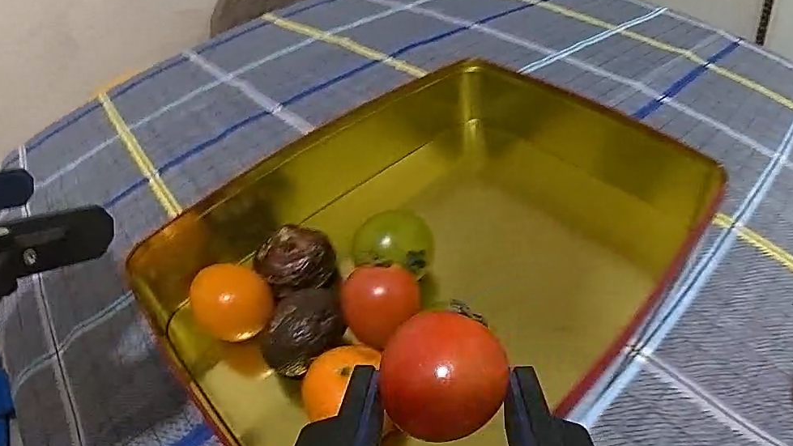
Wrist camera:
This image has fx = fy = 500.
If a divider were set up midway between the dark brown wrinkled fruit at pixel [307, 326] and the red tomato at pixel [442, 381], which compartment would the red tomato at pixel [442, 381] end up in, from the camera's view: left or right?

right

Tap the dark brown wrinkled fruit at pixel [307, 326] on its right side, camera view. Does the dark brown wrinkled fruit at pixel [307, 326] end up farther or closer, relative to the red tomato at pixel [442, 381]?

farther

